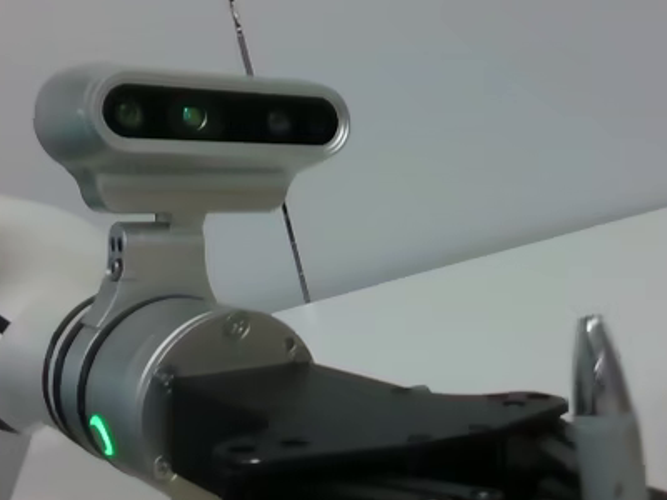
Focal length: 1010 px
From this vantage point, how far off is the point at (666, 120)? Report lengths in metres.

0.789 m

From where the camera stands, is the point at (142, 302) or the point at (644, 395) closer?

the point at (142, 302)

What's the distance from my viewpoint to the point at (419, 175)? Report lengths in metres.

0.785 m

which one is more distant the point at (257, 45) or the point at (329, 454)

the point at (257, 45)

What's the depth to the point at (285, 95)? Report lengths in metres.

0.300 m

